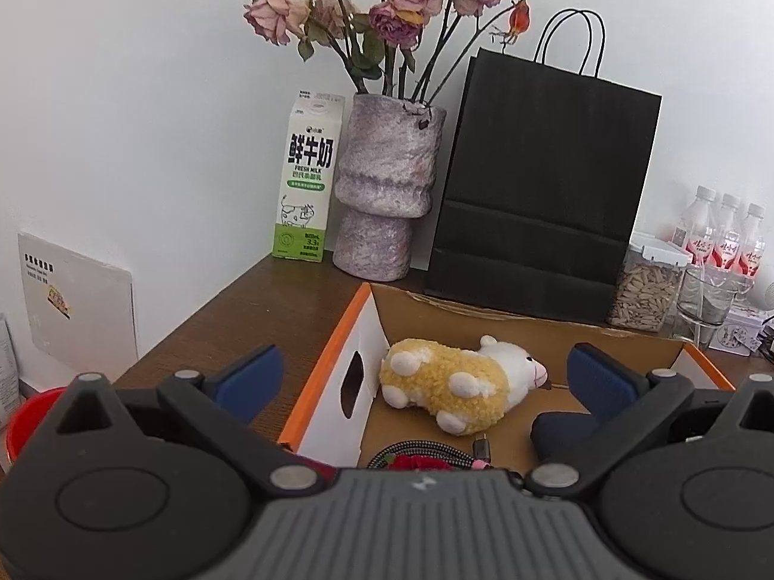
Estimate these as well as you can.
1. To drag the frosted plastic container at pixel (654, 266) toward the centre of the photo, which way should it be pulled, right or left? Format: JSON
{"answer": "left"}
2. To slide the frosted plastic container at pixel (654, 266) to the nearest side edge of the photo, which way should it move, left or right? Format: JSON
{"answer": "right"}
